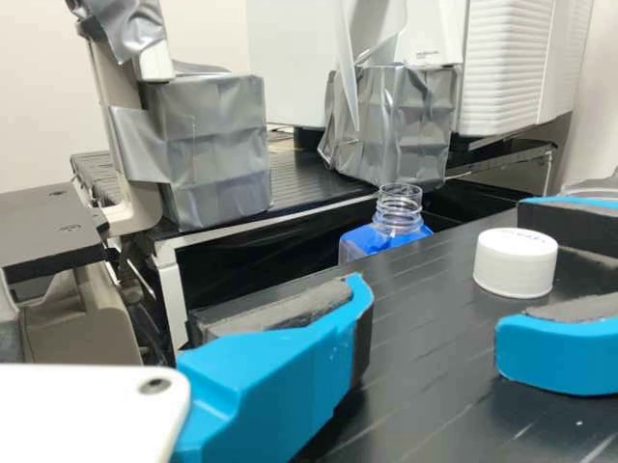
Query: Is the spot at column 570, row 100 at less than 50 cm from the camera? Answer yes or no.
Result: No
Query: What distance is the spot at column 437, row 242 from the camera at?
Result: 29.0 cm
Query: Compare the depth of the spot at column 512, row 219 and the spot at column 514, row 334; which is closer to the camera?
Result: The spot at column 514, row 334
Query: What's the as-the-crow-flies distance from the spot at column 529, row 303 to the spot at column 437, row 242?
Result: 8.3 cm
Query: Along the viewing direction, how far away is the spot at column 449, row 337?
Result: 19.1 cm
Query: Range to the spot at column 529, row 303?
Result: 21.6 cm
